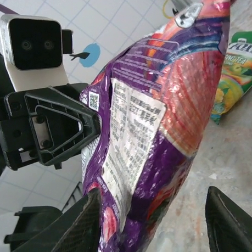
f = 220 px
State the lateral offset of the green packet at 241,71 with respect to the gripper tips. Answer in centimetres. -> 13 centimeters right
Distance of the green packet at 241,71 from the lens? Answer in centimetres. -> 32 centimeters
